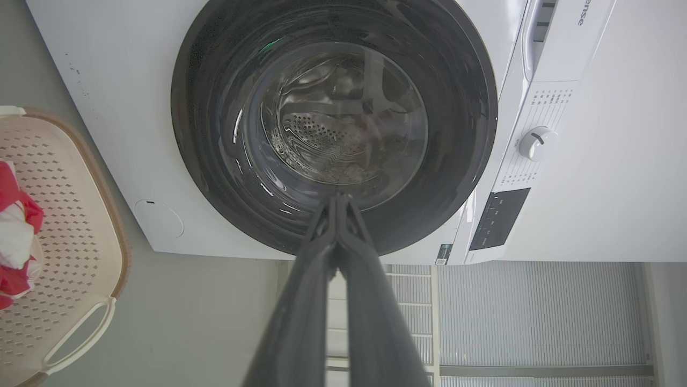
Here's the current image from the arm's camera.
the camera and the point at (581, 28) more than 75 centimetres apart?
no
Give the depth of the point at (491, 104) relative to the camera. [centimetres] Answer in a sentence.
The estimated depth of the point at (491, 104) from the camera is 36.5 centimetres.
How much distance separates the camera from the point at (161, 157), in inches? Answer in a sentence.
Looking through the camera, the point at (161, 157) is about 19.1 inches away.
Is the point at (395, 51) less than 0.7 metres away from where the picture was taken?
yes
